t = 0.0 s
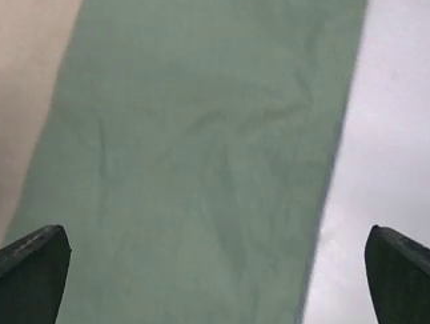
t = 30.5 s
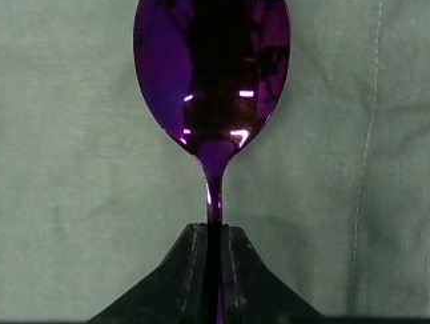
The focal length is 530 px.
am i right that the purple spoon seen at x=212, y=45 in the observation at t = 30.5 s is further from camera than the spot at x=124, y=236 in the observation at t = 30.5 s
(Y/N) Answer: N
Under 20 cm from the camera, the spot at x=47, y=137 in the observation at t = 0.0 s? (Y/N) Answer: N
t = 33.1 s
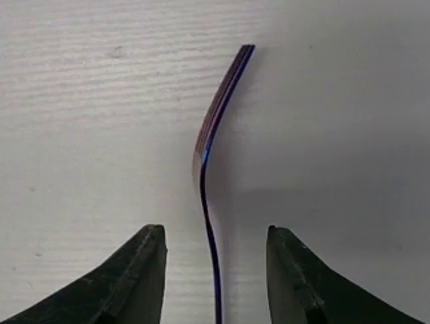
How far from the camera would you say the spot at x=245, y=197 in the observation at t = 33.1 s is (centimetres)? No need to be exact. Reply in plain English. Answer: It's about 19 cm away.
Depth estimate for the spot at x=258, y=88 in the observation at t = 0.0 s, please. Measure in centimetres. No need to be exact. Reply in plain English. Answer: It's 36 cm away.
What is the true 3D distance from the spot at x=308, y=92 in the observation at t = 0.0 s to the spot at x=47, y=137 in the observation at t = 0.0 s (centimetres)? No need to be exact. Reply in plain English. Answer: I'd say 19 cm.
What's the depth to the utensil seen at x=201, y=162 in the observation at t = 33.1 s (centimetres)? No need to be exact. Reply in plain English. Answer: The depth is 19 cm.
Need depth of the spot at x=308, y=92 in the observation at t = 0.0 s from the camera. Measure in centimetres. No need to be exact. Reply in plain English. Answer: It's roughly 36 cm from the lens.
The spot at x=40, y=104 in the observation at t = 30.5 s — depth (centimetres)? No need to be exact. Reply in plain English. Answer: Around 17 cm.
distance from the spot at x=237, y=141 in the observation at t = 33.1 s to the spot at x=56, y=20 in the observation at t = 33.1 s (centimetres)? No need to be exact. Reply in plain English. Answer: Close to 8 cm.
